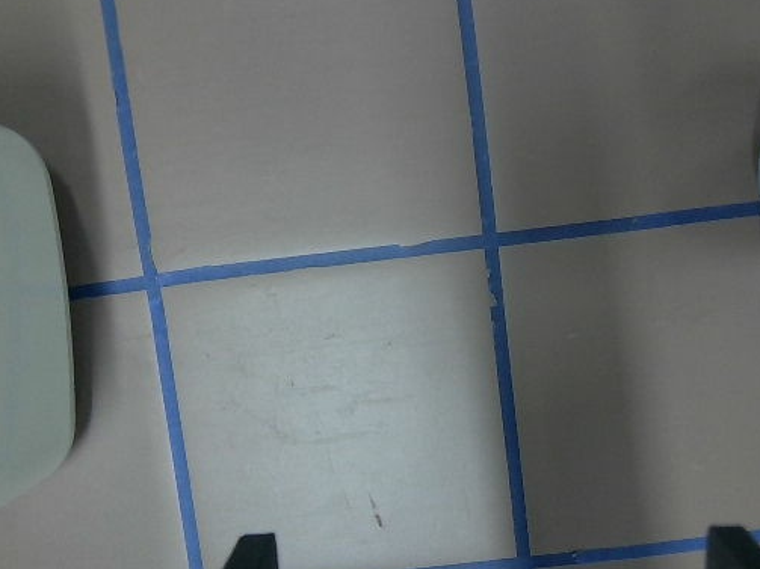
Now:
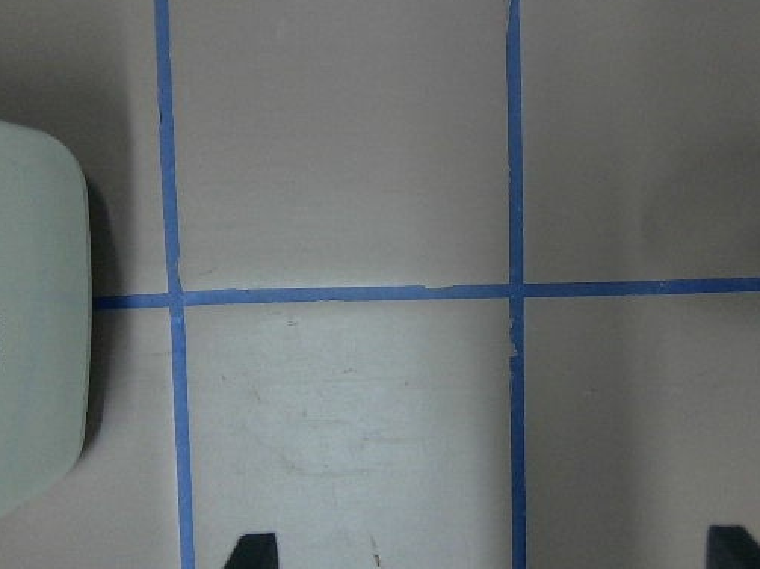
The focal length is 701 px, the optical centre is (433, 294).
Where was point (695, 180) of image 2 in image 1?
[659, 112]
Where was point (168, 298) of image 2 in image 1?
[144, 280]
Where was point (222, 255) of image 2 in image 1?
[194, 233]
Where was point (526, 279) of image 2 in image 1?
[499, 229]
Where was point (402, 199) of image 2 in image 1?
[367, 160]
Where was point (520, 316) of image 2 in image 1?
[497, 265]
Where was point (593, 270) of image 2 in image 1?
[565, 213]
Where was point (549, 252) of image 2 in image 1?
[519, 199]
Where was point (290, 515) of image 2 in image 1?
[288, 484]
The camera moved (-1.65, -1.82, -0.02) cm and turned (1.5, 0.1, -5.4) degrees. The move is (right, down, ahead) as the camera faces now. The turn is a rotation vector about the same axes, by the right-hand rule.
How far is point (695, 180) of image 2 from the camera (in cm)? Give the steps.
Match in image 1: (659, 112)
Lens distortion: small
With the camera's turn undone = (659, 112) rotated by (-1.5, -0.1, 5.4) degrees = (671, 153)
Disparity in y = 153 − 180 = -27 px
Pixels from centre = 153 − 294 = -141 px
Depth = (focal length × move down − pixels from centre × move ahead) ÷ disparity = (701 × (-1.82) − (-141) × (-0.02)) ÷ (-27) = (-1275.82 − 2.82) ÷ (-27) = -1278.64 ÷ (-27) = 47.4 cm
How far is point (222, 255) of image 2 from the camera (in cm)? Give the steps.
Match in image 1: (194, 233)
Lens distortion: small
With the camera's turn undone = (194, 233) rotated by (-1.5, -0.1, 5.4) degrees = (199, 229)
Disparity in y = 229 − 255 = -26 px
Pixels from centre = 229 − 294 = -65 px
Depth = (focal length × move down − pixels from centre × move ahead) ÷ disparity = (701 × (-1.82) − (-65) × (-0.02)) ÷ (-26) = (-1275.82 − 1.3) ÷ (-26) = -1277.12 ÷ (-26) = 49.1 cm
